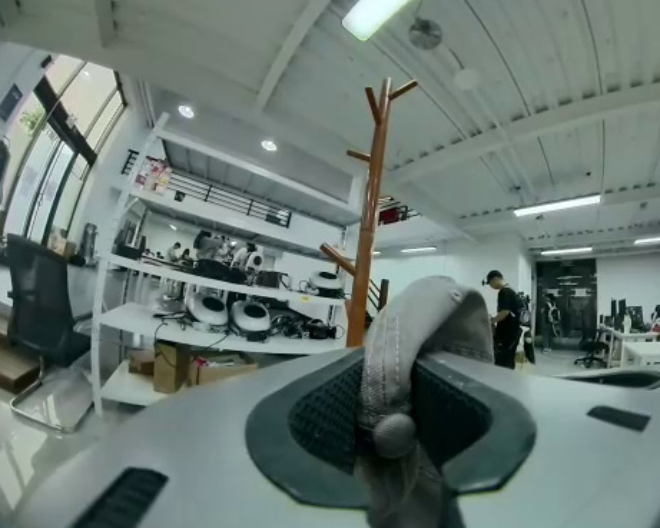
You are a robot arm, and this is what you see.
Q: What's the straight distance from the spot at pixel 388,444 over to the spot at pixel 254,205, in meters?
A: approx 7.918 meters
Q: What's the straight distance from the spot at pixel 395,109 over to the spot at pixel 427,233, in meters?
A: approx 3.242 meters
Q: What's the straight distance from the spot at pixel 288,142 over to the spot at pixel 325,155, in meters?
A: approx 0.457 meters
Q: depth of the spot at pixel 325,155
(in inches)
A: Close to 94.7 inches.
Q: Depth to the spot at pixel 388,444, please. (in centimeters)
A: I'd say 8.0 centimeters.
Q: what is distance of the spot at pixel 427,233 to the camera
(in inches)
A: It's roughly 174.7 inches from the lens.
